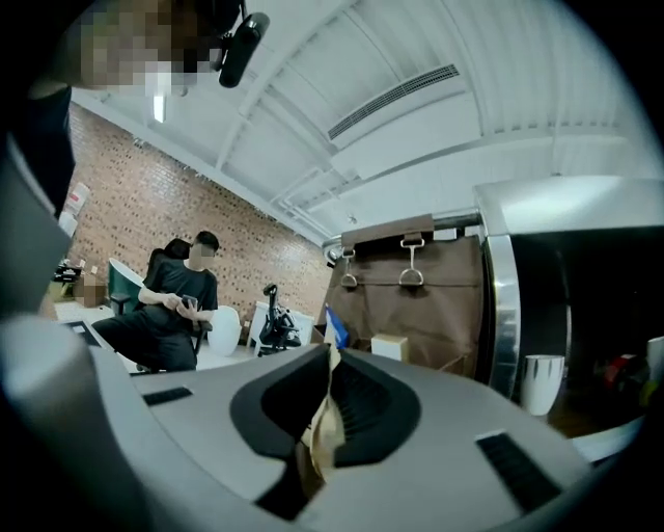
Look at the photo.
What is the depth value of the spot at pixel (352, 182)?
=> 214.1 cm, roughly.
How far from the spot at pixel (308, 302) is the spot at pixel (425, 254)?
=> About 324.6 cm apart.
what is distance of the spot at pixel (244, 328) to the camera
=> The spot at pixel (244, 328) sits about 232.5 cm away.
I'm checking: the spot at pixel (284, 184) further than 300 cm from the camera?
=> No
